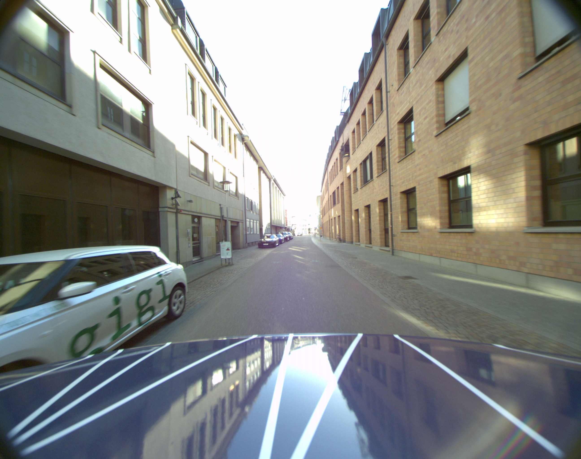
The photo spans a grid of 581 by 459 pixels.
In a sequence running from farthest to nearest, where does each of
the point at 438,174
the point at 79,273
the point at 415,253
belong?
the point at 415,253, the point at 438,174, the point at 79,273

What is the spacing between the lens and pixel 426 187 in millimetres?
8584

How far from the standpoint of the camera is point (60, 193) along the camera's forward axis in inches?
219

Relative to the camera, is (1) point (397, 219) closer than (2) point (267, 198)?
Yes

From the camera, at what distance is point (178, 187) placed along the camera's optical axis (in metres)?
10.3

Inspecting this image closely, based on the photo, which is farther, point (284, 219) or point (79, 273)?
point (284, 219)

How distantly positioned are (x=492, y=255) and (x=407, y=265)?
368 cm

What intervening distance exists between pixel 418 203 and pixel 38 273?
11141mm

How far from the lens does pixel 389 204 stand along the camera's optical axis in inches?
481

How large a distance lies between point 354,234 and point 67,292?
19555 millimetres

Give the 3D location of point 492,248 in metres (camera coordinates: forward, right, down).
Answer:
(5.78, 5.69, 0.48)

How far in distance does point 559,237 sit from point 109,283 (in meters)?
8.46

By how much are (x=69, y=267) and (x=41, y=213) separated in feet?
15.0

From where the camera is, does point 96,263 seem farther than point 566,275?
No

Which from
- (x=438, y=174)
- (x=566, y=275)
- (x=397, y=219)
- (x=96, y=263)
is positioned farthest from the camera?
(x=397, y=219)

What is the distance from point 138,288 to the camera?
3111 millimetres

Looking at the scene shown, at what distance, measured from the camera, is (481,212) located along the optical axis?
19.9 ft

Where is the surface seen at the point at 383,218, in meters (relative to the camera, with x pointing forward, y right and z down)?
(13.86, 6.26, -0.92)

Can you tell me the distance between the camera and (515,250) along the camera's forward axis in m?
5.14

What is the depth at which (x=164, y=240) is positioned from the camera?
9.34 metres

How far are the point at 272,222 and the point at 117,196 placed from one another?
102ft

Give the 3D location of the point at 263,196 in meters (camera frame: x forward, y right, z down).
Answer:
(31.20, -4.35, -5.33)

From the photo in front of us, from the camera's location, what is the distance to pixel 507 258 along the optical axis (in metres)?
5.37
